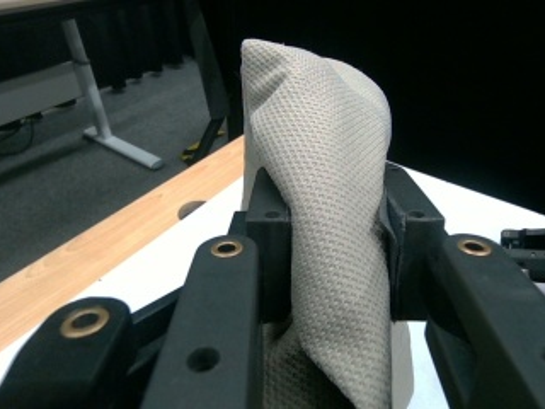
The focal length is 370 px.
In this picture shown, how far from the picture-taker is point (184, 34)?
2.592 metres

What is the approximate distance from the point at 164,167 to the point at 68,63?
57.8 cm

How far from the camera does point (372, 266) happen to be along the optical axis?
84 millimetres

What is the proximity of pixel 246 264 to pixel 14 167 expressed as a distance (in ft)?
6.641

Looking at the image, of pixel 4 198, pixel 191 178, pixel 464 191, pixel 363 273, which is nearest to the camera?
pixel 363 273

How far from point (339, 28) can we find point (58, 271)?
2.766 ft

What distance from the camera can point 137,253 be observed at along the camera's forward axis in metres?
0.426

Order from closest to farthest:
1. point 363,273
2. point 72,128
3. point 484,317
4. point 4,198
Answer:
point 484,317
point 363,273
point 4,198
point 72,128

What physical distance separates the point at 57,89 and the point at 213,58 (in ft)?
2.258

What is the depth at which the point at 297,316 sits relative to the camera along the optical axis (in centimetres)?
8.2

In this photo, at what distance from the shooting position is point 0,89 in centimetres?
145.5

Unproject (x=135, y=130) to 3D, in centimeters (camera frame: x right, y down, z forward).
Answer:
(-70.8, -38.6, 197.1)

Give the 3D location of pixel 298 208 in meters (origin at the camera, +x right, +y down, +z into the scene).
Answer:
(0.006, 0.001, 0.086)

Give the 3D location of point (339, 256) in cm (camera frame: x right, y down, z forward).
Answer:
(1.5, 1.1, 8.1)

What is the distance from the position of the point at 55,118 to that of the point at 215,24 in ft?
3.949

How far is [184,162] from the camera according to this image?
68.23 inches

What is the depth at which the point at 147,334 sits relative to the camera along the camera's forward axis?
7.3 centimetres

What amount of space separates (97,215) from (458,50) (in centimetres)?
134.6

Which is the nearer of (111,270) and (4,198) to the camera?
(111,270)

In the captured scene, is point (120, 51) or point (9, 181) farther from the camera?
point (120, 51)

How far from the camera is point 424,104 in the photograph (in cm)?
82.5

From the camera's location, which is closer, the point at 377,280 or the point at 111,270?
the point at 377,280

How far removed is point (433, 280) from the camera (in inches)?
3.10
